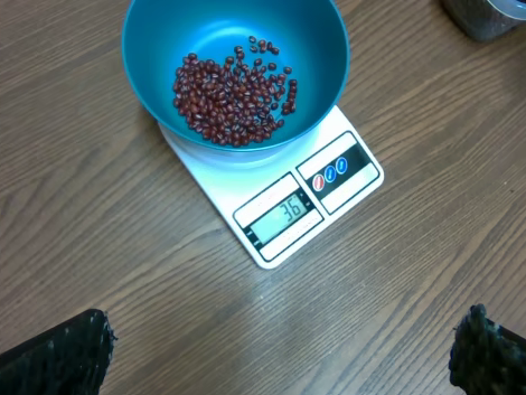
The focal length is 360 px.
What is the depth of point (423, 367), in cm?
33.9
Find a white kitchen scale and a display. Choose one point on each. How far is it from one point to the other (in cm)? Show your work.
White kitchen scale: pixel (281, 190), depth ≈ 33.1 cm
Display: pixel (291, 210), depth ≈ 33.1 cm
Difference across the image ≈ 2.0 cm
Depth difference = 33.1 − 33.1 = 0.0 cm
Straight-line distance = √(difference across the image² + depth difference²) = √(2.0² + 0.0²) = 2.0 cm
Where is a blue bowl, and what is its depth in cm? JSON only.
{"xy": [174, 28], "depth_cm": 30.5}
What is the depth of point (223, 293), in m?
0.326
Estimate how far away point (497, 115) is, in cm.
40.4
